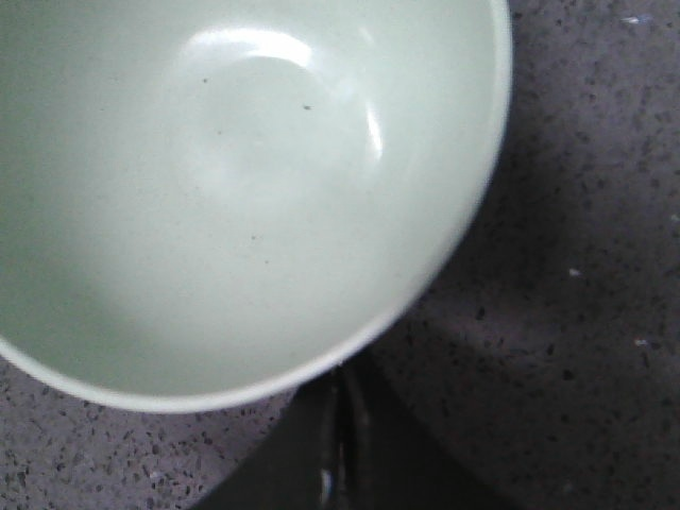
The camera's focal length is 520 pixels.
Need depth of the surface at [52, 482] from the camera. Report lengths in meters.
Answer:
Approximately 0.17 m.
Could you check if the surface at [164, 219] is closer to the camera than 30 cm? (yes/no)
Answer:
Yes.
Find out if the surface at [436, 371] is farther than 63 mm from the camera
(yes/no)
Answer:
Yes.
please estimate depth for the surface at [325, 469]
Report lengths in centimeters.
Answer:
Approximately 7 cm.
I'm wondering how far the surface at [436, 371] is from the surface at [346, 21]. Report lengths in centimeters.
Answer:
Approximately 10 cm.
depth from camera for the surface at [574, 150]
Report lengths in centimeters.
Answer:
Approximately 15 cm.
